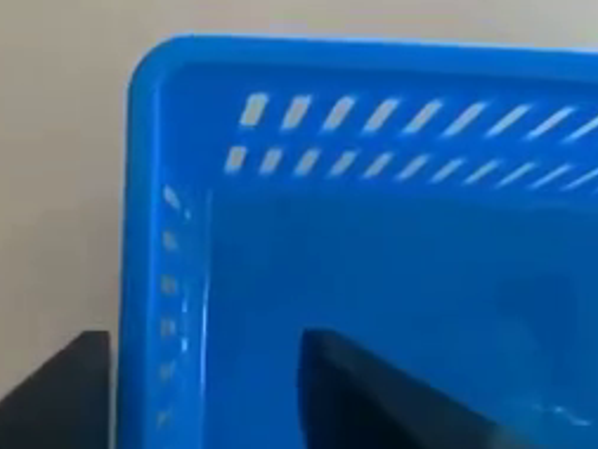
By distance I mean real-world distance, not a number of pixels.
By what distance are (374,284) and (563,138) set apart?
0.151 feet

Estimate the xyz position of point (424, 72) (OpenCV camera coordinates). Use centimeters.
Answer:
(1.6, -2.1, 11.1)

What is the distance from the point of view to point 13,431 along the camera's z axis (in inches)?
2.70

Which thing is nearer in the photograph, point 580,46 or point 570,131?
point 570,131

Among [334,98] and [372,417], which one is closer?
[372,417]

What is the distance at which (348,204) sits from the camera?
16.3cm

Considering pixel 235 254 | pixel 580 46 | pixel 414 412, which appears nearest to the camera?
pixel 414 412

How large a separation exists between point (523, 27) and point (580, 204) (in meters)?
0.044

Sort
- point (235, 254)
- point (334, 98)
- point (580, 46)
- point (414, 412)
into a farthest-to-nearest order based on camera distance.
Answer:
point (580, 46)
point (235, 254)
point (334, 98)
point (414, 412)

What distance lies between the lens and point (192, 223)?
0.149 metres

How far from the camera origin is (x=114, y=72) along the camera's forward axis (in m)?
0.168

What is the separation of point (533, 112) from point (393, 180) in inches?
1.39

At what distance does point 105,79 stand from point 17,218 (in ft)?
0.120

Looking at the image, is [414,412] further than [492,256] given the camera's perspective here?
No

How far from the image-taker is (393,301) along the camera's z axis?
0.164 m

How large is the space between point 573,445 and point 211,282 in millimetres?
82

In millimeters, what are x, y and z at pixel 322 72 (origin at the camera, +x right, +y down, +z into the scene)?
(3, -21, 109)

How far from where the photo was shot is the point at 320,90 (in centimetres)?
11.5

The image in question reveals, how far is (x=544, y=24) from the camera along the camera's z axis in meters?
0.188

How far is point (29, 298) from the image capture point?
0.521 feet

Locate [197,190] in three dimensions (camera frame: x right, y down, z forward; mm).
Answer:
(-20, -7, 152)

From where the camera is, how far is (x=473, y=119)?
130mm

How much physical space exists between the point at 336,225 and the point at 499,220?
3.4 cm
